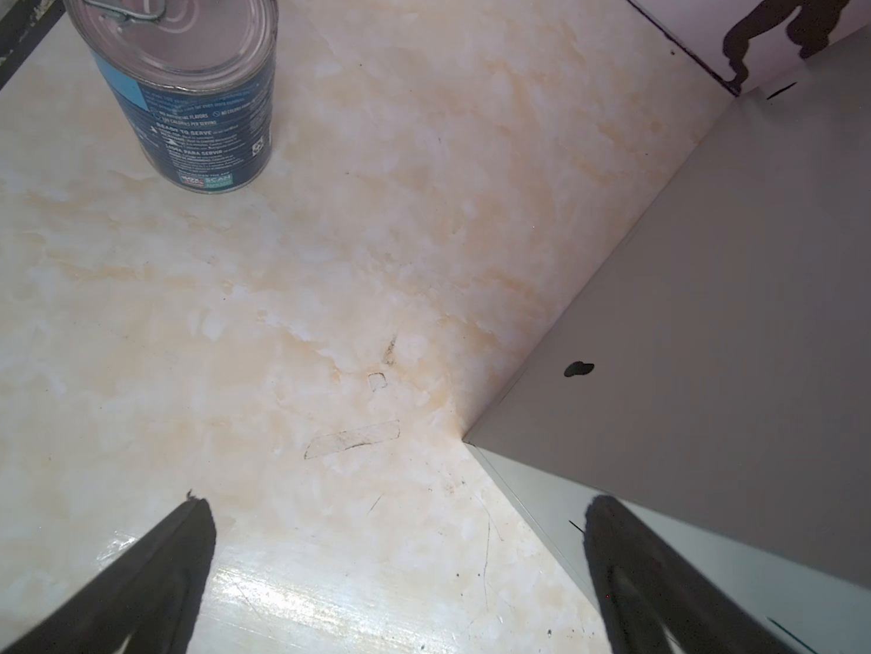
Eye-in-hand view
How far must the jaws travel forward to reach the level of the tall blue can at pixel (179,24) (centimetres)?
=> 15 cm
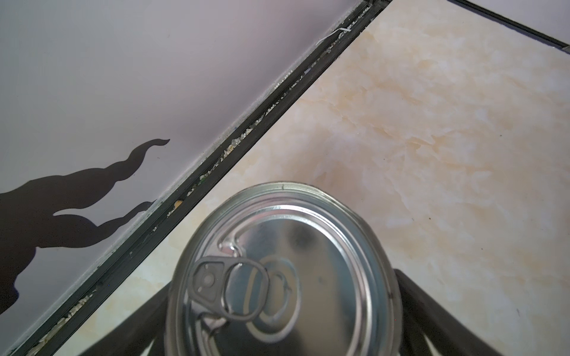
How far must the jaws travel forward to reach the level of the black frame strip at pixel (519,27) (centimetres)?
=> 25 cm
